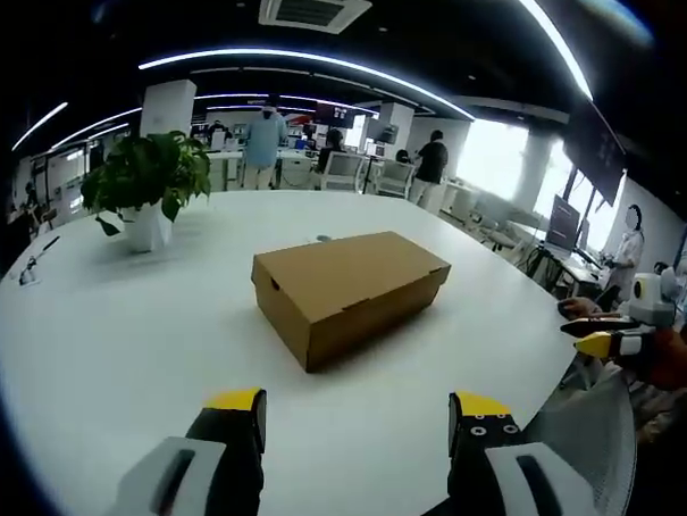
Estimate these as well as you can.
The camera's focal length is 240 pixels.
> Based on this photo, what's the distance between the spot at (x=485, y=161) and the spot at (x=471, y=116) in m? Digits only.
1.10
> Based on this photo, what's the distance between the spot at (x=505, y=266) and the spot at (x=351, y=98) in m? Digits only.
6.41
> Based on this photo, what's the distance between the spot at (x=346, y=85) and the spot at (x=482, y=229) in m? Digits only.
4.44
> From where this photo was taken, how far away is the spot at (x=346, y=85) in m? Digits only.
4.54
